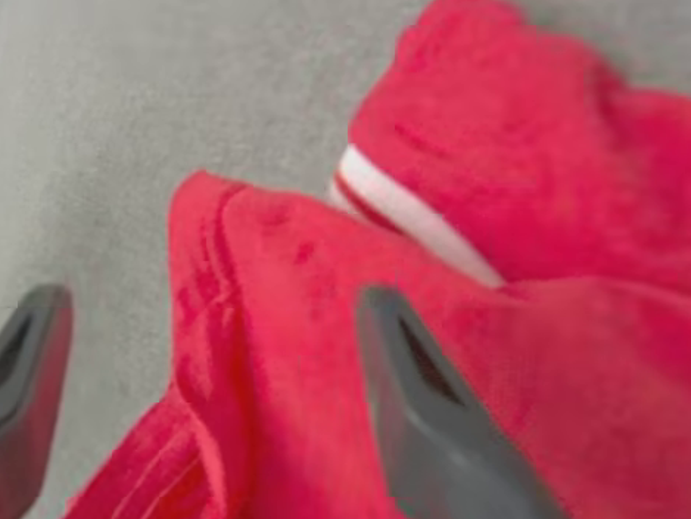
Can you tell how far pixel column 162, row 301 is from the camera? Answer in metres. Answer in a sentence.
The distance between the lens and pixel column 162, row 301 is 0.250 metres.
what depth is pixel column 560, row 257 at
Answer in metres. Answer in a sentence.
In camera coordinates, pixel column 560, row 257 has a depth of 0.159 metres.
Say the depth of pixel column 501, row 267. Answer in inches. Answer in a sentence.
In this image, the depth of pixel column 501, row 267 is roughly 6.5 inches.
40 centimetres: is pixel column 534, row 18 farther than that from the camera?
no
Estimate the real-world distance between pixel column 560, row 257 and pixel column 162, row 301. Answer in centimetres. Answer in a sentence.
Taking depth into account, pixel column 560, row 257 and pixel column 162, row 301 are 14.2 centimetres apart.
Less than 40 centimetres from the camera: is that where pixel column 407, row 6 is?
yes
